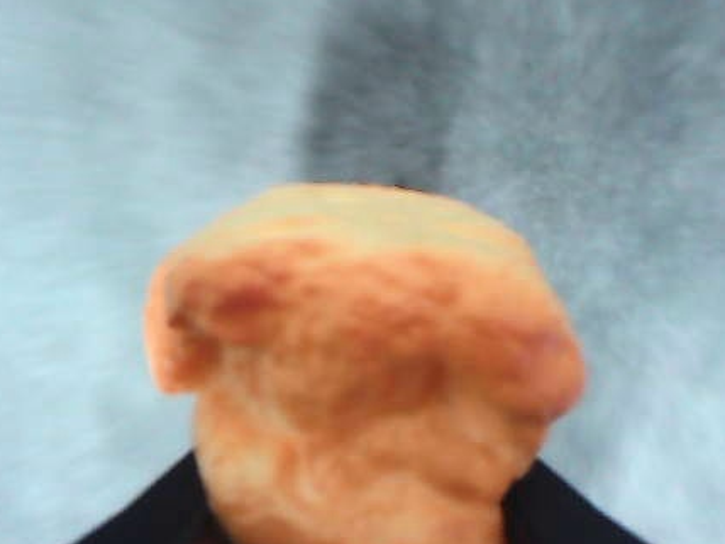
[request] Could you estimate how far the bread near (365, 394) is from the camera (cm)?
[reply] It's 7.7 cm away.
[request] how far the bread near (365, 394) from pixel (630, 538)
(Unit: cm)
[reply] Roughly 3.2 cm in a straight line.
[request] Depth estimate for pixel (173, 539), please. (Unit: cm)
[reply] Roughly 8.1 cm.
